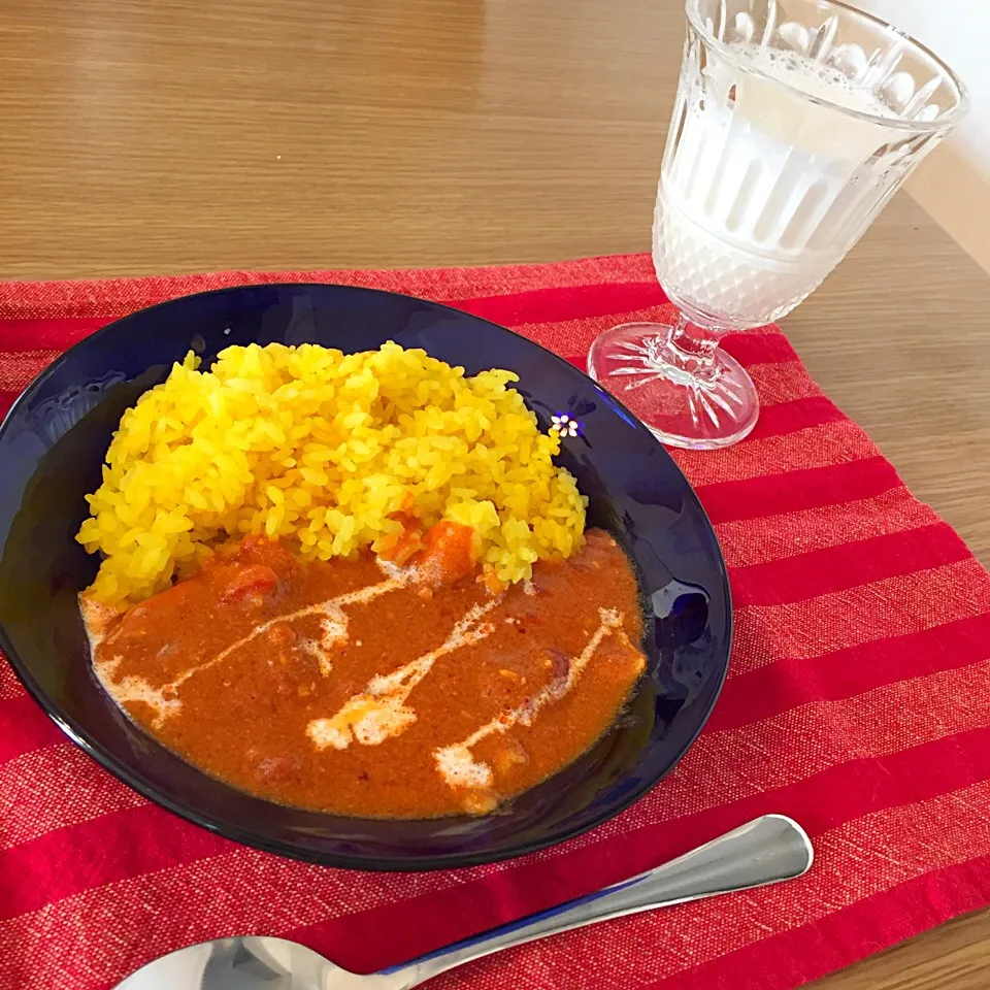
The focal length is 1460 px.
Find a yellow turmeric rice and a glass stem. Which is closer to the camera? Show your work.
Yellow turmeric rice: at (325, 462), depth ≈ 44.4 cm
Glass stem: at (694, 348), depth ≈ 55.9 cm
Depths: 44.4 < 55.9
Closer to the camera: yellow turmeric rice
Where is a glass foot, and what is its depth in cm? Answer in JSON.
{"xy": [674, 385], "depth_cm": 54.6}
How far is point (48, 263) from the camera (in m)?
0.51
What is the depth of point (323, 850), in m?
0.36
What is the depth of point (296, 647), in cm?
40.9
